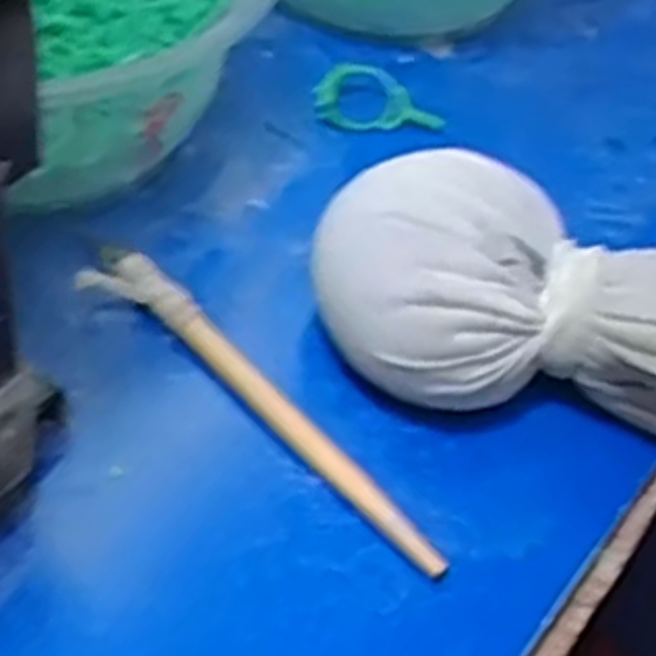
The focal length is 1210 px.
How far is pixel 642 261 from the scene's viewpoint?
26.6cm

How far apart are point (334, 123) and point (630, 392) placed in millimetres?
118

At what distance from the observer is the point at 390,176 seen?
278 mm

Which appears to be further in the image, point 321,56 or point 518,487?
point 321,56

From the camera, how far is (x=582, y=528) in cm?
26.6

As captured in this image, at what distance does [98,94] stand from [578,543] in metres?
0.15

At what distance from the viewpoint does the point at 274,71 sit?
1.174 ft

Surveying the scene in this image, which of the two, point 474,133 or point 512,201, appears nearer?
point 512,201

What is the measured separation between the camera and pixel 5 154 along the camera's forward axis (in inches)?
7.86

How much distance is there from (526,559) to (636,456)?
0.134 ft

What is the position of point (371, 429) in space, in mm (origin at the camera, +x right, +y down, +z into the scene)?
(9, 22, 274)

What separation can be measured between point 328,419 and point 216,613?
5.3 cm

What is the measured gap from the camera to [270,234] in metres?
0.31

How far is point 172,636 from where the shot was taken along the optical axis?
0.23 meters

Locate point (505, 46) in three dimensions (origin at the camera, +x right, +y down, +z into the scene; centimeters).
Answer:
(5.4, -8.6, 37.0)

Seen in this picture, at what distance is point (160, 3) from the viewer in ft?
0.96

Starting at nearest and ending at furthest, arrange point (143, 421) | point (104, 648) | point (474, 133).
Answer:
point (104, 648) < point (143, 421) < point (474, 133)

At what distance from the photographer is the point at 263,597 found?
9.53 inches

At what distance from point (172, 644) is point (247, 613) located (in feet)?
0.05

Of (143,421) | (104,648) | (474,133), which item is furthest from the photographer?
(474,133)

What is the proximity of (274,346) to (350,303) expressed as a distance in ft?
0.09

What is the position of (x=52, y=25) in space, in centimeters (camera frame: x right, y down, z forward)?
(-7.0, -7.7, 29.9)

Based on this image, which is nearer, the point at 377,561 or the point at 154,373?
the point at 377,561
